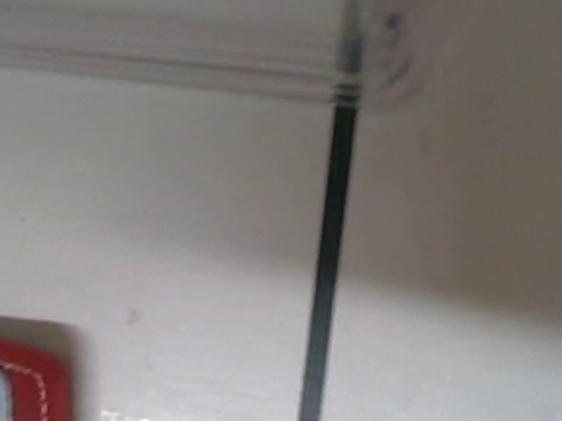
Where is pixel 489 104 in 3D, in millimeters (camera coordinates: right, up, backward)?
(31, 16, -124)

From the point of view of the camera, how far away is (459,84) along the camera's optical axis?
0.125 m

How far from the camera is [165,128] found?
138mm

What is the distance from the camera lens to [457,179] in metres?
0.127

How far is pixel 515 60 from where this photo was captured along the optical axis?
0.123 metres

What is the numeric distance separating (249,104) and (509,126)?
0.134 feet

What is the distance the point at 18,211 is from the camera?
5.87 inches

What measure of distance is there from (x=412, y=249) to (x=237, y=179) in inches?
1.24

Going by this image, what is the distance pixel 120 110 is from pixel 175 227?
0.023 meters

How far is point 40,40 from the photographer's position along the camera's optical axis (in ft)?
0.466

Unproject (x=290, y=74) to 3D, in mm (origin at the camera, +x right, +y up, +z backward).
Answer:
(1, 22, -131)

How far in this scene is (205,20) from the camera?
133mm

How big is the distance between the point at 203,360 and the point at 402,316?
0.122ft

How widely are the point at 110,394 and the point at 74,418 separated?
0.010 metres

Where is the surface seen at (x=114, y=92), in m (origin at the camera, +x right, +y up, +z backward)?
(-0.030, 0.021, -0.140)

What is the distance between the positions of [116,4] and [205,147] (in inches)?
1.15

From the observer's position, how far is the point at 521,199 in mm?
125

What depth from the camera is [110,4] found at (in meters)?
0.138
